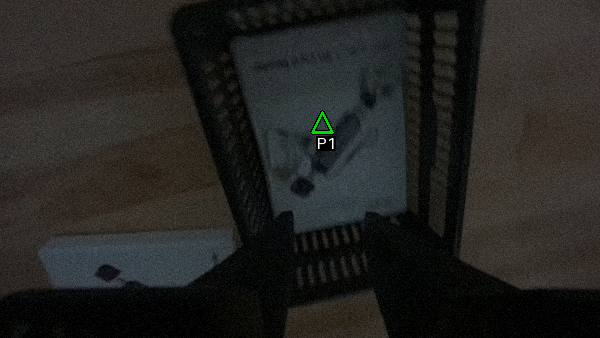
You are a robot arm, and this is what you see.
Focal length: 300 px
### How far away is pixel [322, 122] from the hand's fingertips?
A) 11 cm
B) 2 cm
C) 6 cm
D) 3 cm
A)

